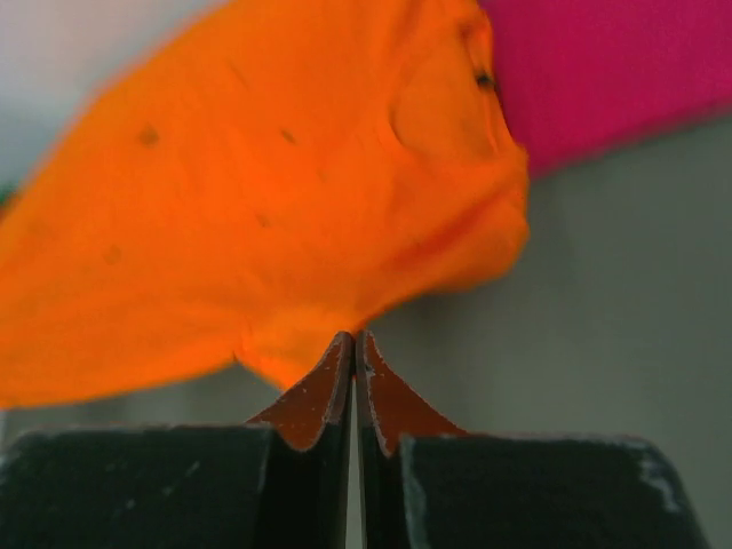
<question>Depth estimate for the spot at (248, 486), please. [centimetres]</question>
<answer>3.1</answer>
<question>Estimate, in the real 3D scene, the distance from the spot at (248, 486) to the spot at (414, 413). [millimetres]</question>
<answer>55</answer>
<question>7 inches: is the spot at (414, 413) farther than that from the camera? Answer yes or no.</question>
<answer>no</answer>
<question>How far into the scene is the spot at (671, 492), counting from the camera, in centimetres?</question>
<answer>3.2</answer>
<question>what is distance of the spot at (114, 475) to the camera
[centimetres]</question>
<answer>3.1</answer>
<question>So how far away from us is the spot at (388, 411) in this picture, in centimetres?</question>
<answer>8.3</answer>
